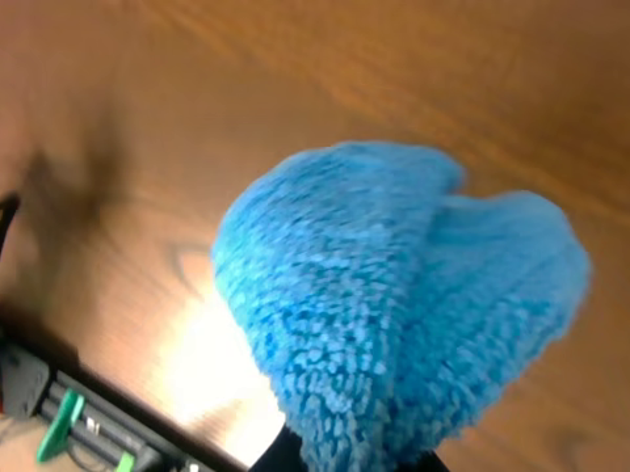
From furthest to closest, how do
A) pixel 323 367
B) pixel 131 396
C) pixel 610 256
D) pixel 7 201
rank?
1. pixel 131 396
2. pixel 7 201
3. pixel 610 256
4. pixel 323 367

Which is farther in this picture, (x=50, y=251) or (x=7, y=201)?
(x=50, y=251)

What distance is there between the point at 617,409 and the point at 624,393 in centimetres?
1.6

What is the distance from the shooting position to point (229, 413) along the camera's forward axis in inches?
17.73

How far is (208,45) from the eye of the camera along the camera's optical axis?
0.472 metres

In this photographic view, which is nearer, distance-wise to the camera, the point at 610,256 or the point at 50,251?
the point at 610,256

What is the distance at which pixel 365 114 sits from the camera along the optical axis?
428 millimetres

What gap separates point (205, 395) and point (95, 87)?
367 millimetres

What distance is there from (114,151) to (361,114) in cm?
28.0

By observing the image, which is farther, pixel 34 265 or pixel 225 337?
pixel 34 265

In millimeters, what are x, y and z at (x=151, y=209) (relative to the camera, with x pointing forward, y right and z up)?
(480, -177, 30)

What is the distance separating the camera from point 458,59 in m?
0.409

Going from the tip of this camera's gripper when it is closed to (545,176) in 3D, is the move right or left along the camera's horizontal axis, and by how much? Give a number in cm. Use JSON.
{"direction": "right", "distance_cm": 21.1}

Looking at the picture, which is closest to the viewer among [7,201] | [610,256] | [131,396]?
[610,256]

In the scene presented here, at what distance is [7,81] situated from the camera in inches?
20.87

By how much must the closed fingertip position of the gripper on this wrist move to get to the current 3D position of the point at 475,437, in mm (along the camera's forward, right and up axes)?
(298, 146, -157)

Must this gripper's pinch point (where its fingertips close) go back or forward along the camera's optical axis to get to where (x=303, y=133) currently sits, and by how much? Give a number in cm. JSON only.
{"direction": "forward", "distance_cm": 34.8}

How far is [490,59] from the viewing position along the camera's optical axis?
0.402m

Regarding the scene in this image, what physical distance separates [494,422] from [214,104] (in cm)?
42.9

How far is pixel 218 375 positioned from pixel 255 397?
4.6 cm

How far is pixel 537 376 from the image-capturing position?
1.251 ft

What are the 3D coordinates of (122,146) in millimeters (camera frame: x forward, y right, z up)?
(491, -213, 101)

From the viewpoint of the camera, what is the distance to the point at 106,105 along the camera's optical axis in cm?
49.8

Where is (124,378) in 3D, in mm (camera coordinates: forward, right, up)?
(480, -207, -155)

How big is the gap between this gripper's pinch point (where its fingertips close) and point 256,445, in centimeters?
39.7

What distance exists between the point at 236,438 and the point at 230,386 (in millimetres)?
54

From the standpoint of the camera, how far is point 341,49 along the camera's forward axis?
1.433 ft
